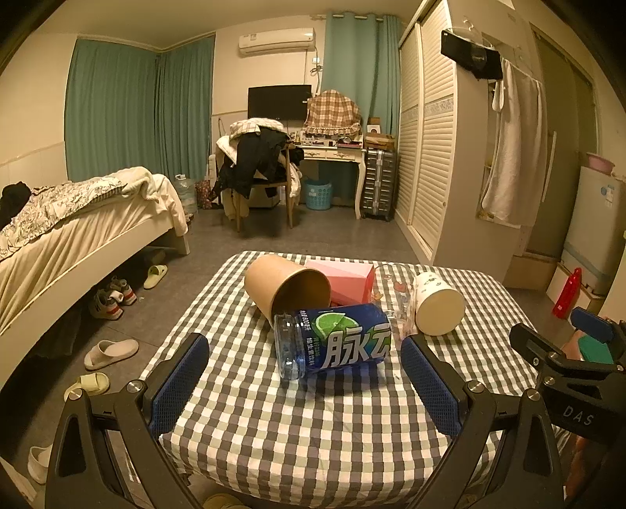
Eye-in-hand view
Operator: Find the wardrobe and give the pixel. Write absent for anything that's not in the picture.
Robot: (430, 137)
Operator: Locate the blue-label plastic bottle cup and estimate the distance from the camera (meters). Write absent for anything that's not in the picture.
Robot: (333, 340), 0.210 meters
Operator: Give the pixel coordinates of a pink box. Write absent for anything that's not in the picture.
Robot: (344, 280)
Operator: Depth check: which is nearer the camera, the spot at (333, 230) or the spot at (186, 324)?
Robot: The spot at (186, 324).
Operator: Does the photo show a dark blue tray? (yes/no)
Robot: No.
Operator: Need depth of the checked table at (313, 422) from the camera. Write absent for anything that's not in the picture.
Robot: 0.187 meters.
